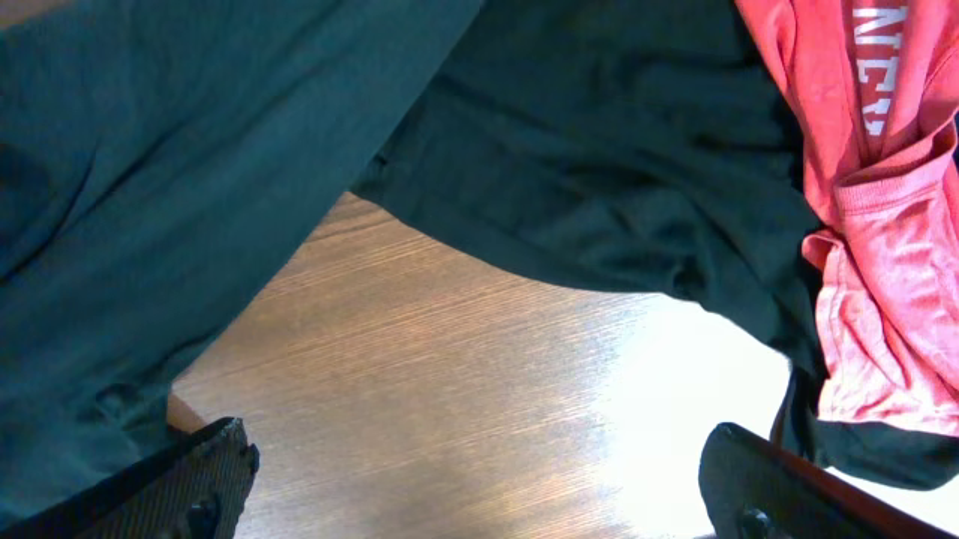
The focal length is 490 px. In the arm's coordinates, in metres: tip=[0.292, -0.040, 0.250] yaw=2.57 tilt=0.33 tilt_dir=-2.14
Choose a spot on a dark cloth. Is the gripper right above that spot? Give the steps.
Dark cloth: pixel (201, 113)
Spot straight below the gripper: (476, 282)
Gap right in the picture ≈ -0.195 m
Gap up in the picture ≈ 0.121 m
Picture right, in the arm's axes = (cos(yaw), sin(yaw)) = (cos(2.57), sin(2.57)) = (-0.841, 0.541)
Picture up, in the arm's axes = (-sin(yaw), cos(yaw)) = (-0.541, -0.841)
Move = gap right · picture right + gap up · picture up = -0.195 · (-0.841, 0.541) + 0.121 · (-0.541, -0.841) = (0.099, -0.207) m
New position = tip + move = (0.292, -0.040) + (0.099, -0.207) = (0.391, -0.247) m
Length of the move = √(0.099² + (-0.207)²) = 0.229 m
Lined up (within 0.02 m)? 0.229 ≥ 0.02, so no
